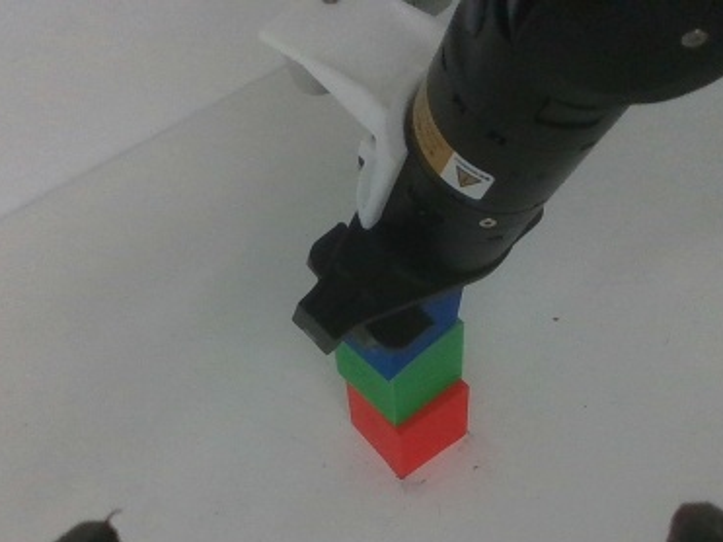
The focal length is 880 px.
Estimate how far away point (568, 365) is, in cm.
54.0
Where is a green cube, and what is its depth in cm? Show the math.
Location: (400, 392)
Edges: (355, 387), (460, 367)
Size in the image = √((460 − 355)² + (387 − 367)²) = 107 px
Real size ≈ 5.7 cm
Distance from the camera = focal length × real size / size in the image = 880 × 5.7 / 107 = 46.9 cm
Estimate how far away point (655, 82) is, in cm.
19.6
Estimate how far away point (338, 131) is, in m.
0.683
